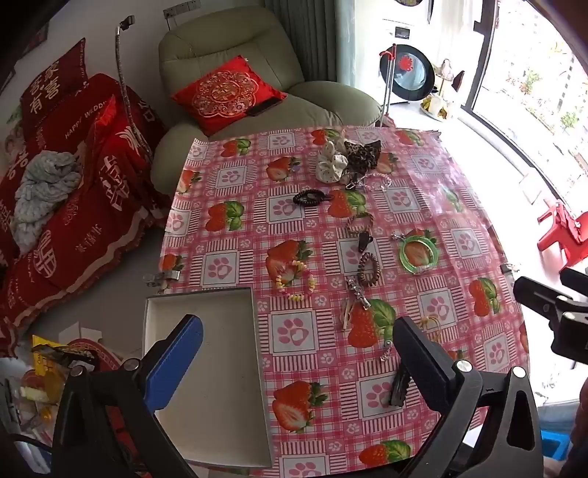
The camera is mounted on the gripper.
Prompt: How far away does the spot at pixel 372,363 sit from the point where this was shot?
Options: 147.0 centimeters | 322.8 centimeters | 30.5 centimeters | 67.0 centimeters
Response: 30.5 centimeters

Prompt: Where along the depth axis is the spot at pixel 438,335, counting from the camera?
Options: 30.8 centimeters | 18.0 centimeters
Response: 30.8 centimeters

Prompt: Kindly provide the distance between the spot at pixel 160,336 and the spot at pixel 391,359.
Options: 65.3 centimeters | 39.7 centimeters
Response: 39.7 centimeters

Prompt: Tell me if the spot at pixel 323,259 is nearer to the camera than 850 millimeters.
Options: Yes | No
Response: Yes

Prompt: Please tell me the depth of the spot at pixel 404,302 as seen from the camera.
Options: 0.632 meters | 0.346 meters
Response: 0.346 meters

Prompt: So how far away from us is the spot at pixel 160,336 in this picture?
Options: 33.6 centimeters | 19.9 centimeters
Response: 33.6 centimeters

